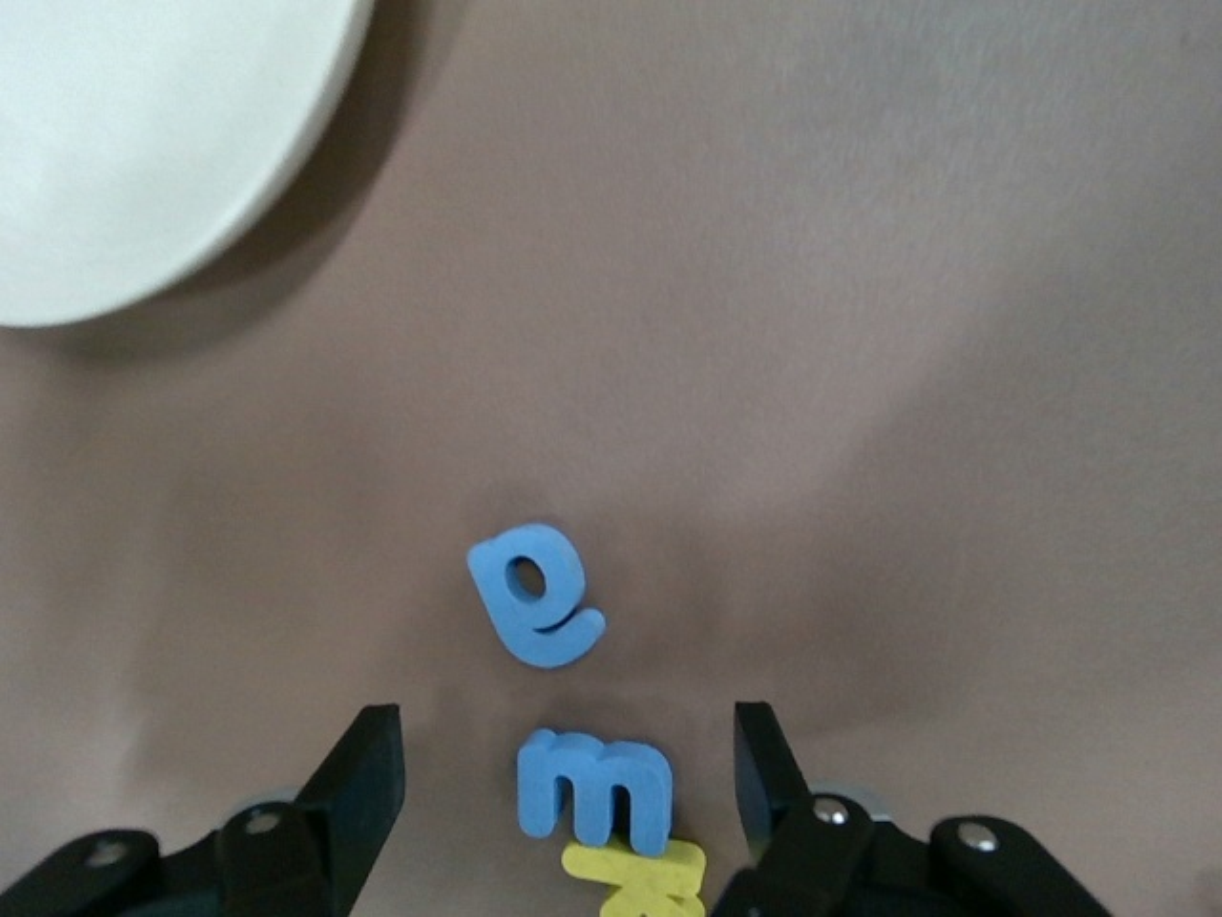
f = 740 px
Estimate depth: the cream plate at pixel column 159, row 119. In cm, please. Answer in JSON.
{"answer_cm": 18.3}
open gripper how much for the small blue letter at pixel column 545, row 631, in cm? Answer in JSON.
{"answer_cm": 2.4}
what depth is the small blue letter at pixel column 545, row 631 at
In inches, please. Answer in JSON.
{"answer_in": 6.7}
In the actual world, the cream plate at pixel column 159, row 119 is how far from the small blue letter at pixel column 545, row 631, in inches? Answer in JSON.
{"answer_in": 6.3}
